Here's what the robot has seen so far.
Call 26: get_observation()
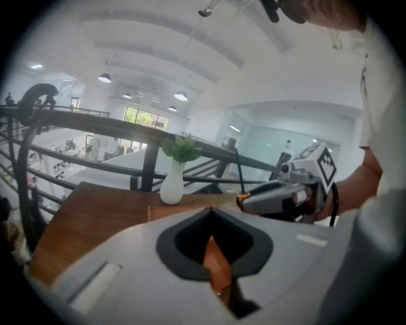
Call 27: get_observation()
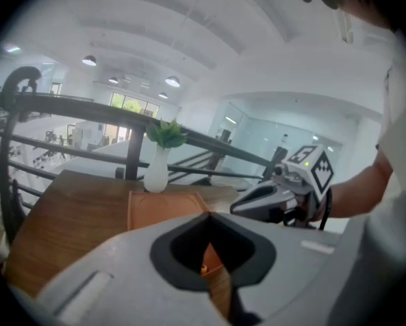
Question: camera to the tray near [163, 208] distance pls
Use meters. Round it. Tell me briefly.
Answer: Maybe 0.3m.

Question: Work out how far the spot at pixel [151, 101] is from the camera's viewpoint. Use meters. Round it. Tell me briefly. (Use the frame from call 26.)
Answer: Looks like 4.9m.

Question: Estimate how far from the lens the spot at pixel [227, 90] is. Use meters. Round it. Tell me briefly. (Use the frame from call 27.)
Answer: Close to 2.4m.

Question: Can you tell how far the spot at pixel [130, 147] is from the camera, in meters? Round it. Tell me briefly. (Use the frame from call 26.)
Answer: About 5.9m.

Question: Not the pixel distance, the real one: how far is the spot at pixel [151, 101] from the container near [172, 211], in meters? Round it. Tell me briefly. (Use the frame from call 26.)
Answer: They're about 6.9m apart.

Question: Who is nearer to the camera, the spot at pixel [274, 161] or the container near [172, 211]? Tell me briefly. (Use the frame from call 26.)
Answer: The closer one is the container near [172, 211].

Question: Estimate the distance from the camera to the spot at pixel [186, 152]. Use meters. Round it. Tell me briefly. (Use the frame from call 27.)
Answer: The camera is 2.3m from the spot at pixel [186, 152].

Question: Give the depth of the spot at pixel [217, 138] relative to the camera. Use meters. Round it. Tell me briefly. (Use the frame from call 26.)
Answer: Its depth is about 3.5m.

